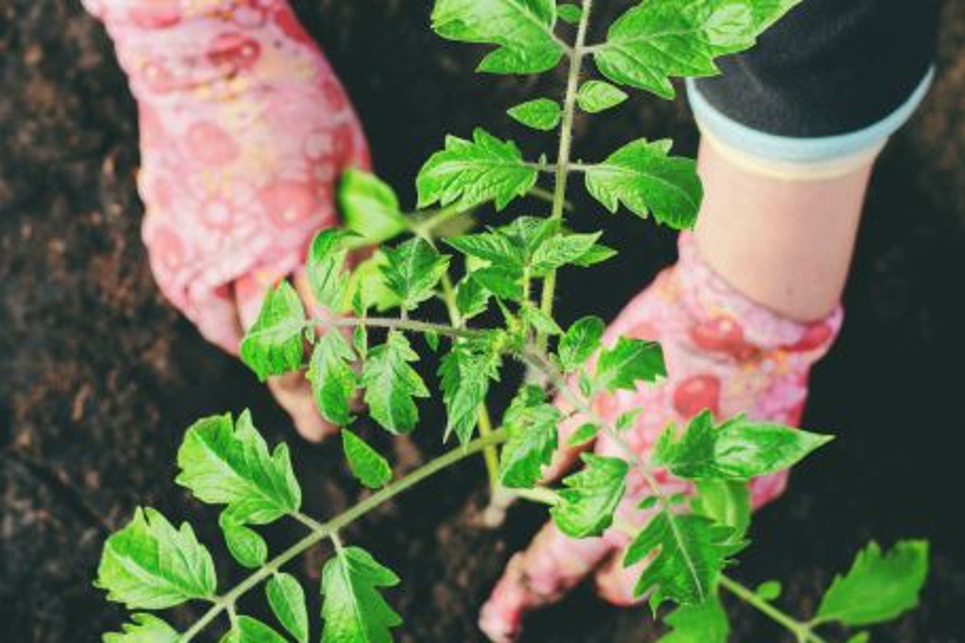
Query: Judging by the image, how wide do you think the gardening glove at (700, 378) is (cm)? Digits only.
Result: 10.3
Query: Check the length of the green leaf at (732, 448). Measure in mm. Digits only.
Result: 57
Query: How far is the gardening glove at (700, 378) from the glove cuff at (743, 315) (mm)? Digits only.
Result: 34
